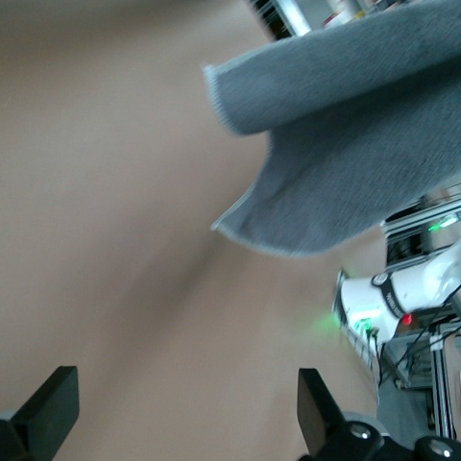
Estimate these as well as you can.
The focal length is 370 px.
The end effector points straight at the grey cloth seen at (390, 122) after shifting 10.5 cm to the right and 11.9 cm up.
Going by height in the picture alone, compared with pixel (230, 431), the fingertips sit higher.
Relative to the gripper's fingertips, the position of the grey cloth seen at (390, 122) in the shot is higher.
